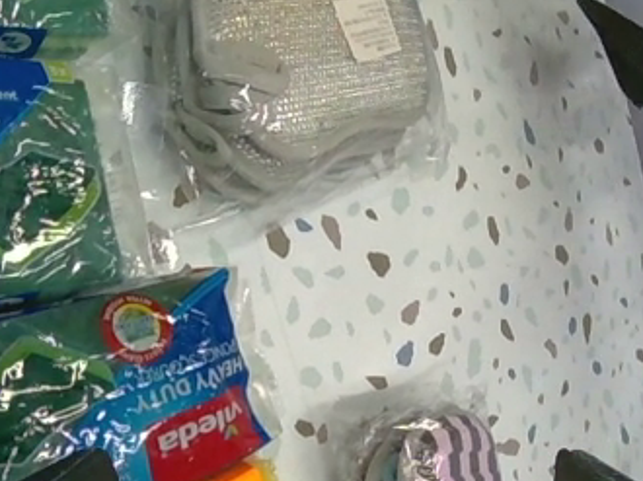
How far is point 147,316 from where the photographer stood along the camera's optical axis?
0.841 feet

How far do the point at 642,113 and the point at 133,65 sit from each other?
597 mm

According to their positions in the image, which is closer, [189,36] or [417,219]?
[189,36]

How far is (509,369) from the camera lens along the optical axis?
0.52 metres

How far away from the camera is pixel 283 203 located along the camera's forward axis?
40.0 cm

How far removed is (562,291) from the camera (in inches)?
23.37

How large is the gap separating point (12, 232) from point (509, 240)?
0.39 meters

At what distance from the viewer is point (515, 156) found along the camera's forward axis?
1.876 ft

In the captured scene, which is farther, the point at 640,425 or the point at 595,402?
the point at 640,425

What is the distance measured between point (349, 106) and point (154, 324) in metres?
0.15

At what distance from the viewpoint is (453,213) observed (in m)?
0.50

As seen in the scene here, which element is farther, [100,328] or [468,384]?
[468,384]

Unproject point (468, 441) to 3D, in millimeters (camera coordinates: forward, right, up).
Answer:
(384, 77, -104)

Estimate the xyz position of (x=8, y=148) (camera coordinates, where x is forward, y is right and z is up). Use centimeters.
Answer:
(23.7, -9.3, 2.7)

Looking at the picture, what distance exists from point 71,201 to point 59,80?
3.9 centimetres

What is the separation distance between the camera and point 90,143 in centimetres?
26.0

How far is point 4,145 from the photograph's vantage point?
236mm
